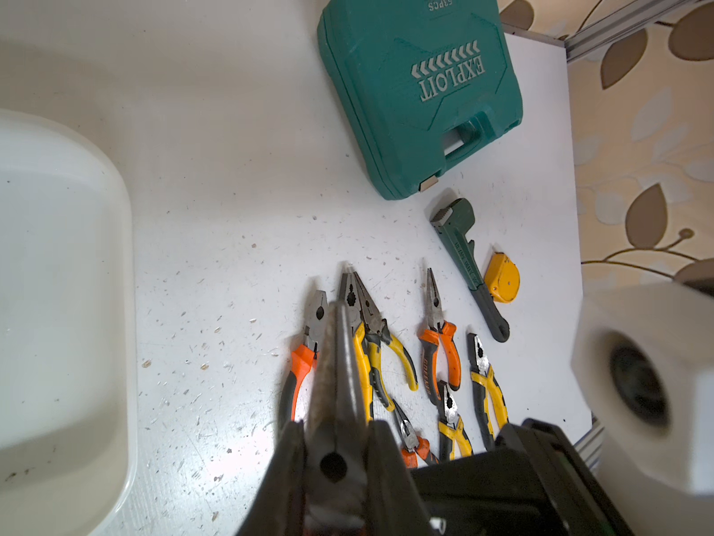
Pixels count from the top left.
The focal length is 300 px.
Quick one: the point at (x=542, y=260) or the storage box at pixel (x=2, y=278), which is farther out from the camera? the point at (x=542, y=260)
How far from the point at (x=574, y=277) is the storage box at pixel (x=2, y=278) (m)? about 0.785m
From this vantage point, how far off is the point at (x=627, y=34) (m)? about 0.568m
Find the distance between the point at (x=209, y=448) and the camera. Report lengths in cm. about 26.6cm
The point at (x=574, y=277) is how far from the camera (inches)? about 24.0in
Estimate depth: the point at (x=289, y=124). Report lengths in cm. about 30.1cm
